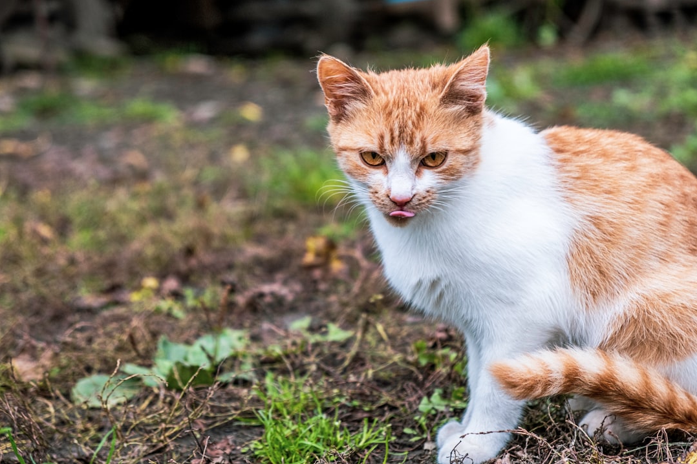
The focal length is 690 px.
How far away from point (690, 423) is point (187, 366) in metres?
1.68

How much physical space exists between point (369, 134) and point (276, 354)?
3.62ft

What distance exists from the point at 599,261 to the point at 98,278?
2647mm

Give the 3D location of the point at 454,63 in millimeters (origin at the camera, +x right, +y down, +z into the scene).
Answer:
(360, -574, 2361)

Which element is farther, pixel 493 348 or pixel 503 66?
pixel 503 66

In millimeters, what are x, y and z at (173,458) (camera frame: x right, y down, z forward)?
(-558, 723, 2209)

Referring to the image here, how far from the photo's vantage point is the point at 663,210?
2.14m

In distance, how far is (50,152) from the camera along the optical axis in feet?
18.7

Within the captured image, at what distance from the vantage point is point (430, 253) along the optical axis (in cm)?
218

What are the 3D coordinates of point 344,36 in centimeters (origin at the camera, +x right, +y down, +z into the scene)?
(-5, -240, 850)

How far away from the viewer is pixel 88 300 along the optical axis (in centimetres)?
342

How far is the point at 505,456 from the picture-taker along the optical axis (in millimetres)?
2051

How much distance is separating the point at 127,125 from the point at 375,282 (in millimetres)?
3952

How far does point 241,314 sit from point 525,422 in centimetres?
153

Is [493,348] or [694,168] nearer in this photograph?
[493,348]

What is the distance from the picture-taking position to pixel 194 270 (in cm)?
371

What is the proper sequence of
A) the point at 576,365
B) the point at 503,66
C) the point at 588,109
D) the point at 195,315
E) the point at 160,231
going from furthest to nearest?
the point at 503,66 > the point at 588,109 > the point at 160,231 > the point at 195,315 > the point at 576,365

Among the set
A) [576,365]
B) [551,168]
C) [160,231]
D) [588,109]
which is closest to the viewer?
[576,365]

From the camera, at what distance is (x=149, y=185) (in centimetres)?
485

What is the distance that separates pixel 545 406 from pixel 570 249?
0.53m

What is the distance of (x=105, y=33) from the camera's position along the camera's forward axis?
8.80 meters

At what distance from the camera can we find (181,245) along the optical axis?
392 cm

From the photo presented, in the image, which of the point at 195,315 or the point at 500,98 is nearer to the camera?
the point at 195,315
